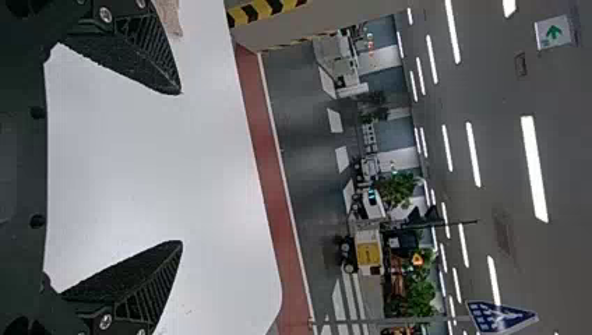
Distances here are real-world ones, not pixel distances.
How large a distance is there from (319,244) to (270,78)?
7.283 ft

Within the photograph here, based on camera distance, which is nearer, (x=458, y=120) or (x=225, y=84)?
(x=225, y=84)

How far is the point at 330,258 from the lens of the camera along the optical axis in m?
4.477

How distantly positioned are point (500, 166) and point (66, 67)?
18.264 ft

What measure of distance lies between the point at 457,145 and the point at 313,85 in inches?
154.79

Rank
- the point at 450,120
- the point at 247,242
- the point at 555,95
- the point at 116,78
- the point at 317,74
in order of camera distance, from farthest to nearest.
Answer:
the point at 450,120, the point at 317,74, the point at 555,95, the point at 247,242, the point at 116,78

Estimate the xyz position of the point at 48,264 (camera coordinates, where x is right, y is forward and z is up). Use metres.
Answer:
(-0.184, 0.218, -0.072)

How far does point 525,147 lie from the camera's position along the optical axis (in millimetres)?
3767

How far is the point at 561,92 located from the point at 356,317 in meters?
4.532

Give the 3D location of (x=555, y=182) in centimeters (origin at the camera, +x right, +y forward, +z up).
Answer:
(274.0, 323.3, -17.2)

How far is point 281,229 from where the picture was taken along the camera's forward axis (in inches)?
114.29

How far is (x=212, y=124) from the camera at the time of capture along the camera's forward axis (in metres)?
0.469

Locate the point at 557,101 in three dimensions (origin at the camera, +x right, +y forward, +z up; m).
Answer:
(2.491, 2.909, 0.630)

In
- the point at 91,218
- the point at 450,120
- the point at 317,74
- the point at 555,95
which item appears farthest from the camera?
the point at 450,120

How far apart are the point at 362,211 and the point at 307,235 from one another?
13.731ft

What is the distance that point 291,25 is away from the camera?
251.6 cm

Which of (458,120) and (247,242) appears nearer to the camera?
(247,242)

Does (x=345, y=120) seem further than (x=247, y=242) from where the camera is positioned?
Yes

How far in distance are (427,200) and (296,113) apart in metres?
9.608

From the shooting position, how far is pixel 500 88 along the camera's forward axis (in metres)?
4.177

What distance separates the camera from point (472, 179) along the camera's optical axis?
253.05 inches

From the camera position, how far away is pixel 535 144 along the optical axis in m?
3.466

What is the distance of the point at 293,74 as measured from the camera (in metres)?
4.441
